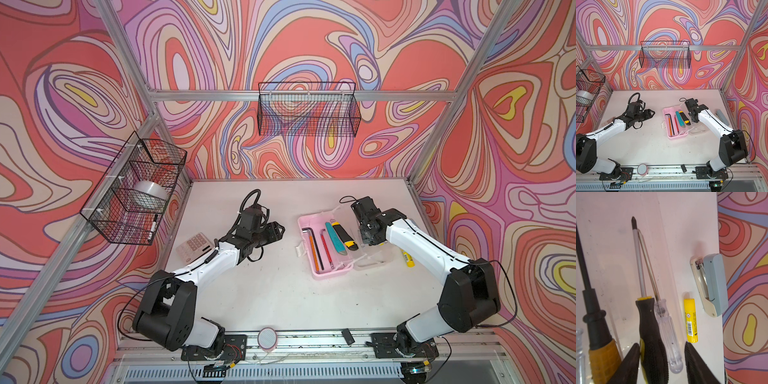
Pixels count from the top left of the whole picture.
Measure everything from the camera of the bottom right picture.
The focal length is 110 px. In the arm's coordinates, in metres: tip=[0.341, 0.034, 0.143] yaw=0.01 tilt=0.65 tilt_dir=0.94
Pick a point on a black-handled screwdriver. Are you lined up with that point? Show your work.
Black-handled screwdriver: at (652, 333)
Going straight down, the gripper lands at: (659, 349)
Offset right in the picture ≈ -0.006 m
Offset up in the picture ≈ 0.014 m
Picture right, in the arm's axes = (cos(yaw), sin(yaw)) = (cos(0.01), sin(0.01)) = (1.000, 0.010)
Picture up, in the arm's axes = (-sin(yaw), cos(yaw)) = (-0.010, 1.000)
Move = offset right × picture right + offset up × picture up = -0.006 × (1.000, 0.010) + 0.014 × (-0.010, 1.000) = (-0.006, 0.014) m
Target = tip + move = (0.341, 0.034) + (-0.006, 0.014) = (0.335, 0.048) m
Distance to move = √((-0.006)² + 0.014²) = 0.015 m
Lined up (within 0.02 m)? 0.015 < 0.02, so yes
